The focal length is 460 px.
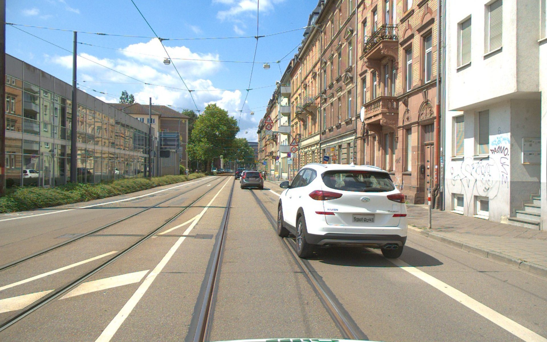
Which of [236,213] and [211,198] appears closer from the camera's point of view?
[236,213]

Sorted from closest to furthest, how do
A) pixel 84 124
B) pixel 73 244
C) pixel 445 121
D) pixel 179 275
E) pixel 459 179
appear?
pixel 179 275 < pixel 73 244 < pixel 459 179 < pixel 445 121 < pixel 84 124

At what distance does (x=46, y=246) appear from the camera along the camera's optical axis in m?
8.69

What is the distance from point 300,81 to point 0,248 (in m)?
51.7

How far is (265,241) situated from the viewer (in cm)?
977

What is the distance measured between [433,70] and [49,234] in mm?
14969

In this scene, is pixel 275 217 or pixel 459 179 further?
pixel 459 179

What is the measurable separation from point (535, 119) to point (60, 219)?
1417 cm

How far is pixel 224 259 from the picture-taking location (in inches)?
308

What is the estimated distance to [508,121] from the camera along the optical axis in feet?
43.8

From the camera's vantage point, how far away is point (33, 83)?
27159 millimetres

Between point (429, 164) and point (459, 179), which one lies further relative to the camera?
point (429, 164)

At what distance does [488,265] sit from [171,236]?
6.38 meters

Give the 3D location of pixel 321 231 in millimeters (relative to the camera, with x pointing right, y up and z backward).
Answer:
(678, -954, -7233)

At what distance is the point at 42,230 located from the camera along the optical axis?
10.9 metres

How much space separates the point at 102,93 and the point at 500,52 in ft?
91.3

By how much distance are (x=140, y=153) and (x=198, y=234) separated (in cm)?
4940

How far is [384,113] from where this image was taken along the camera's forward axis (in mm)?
22463

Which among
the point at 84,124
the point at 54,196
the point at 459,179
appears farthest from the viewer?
the point at 84,124

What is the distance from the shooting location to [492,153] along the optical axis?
1420 cm

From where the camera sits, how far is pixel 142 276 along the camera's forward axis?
6.38 metres

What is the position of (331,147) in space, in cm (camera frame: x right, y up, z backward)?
(422, 154, -3607)

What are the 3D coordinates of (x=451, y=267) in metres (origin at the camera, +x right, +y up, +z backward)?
(2.87, -1.56, -7.62)
